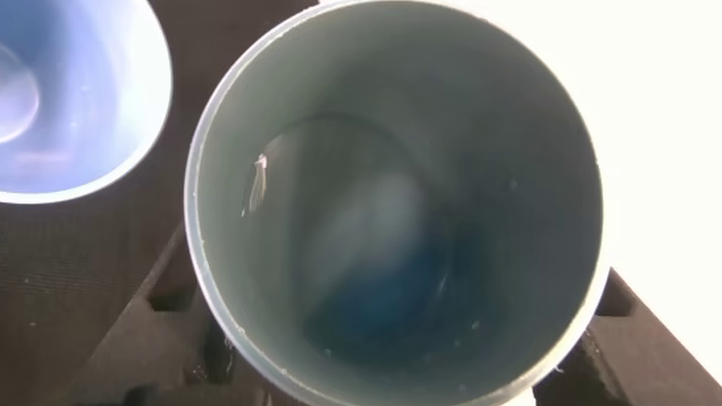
Which object lies further away from the lens, the point at 606,0 or the point at 74,98?
A) the point at 74,98
B) the point at 606,0
B
Distance between the point at 606,0 and the point at 495,229 please
A) 6.0 inches
B) 2.9 inches
C) 12.5 inches
C
Need depth of the point at 230,39 from the camera.
A) 10.7 inches
B) 6.6 inches
A
